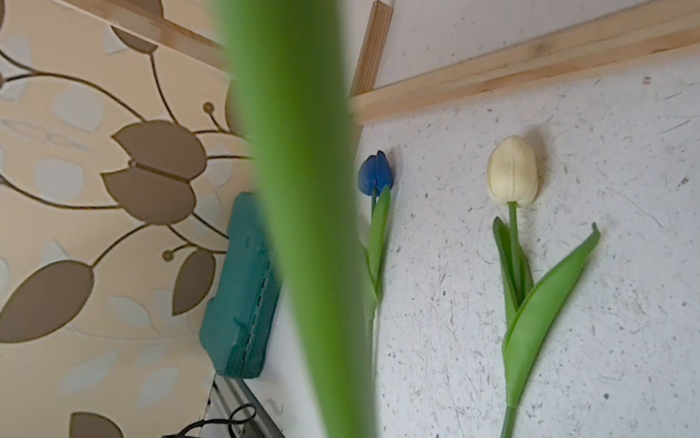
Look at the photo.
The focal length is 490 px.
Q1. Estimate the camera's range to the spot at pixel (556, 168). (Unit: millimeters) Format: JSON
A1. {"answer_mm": 323}

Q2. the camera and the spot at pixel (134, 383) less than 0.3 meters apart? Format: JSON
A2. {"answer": false}

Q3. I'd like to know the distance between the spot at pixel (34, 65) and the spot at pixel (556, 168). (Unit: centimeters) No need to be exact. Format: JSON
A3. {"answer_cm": 71}

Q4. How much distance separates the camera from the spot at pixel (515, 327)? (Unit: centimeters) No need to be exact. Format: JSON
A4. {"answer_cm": 30}

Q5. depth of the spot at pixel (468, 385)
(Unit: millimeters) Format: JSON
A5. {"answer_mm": 343}

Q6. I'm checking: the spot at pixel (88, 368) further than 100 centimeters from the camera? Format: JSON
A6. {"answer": false}

